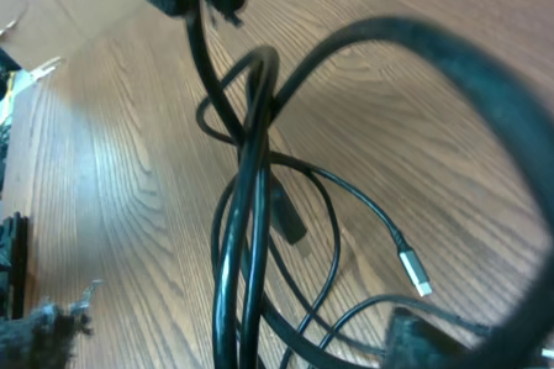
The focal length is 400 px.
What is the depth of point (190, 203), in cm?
45.0
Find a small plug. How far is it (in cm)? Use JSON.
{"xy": [413, 267], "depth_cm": 30.8}
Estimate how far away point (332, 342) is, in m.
0.30
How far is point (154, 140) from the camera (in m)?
0.55
